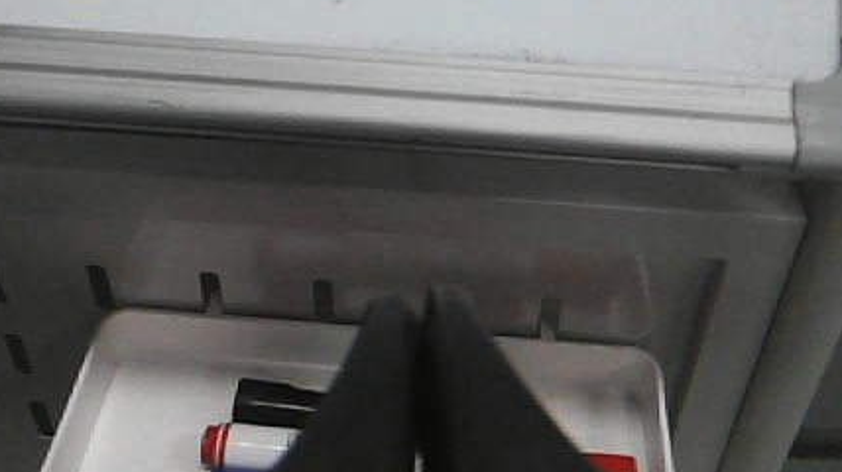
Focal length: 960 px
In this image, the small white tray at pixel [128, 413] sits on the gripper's left.
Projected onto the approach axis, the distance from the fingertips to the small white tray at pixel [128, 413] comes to 181 millimeters.
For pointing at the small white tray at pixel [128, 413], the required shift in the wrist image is down.
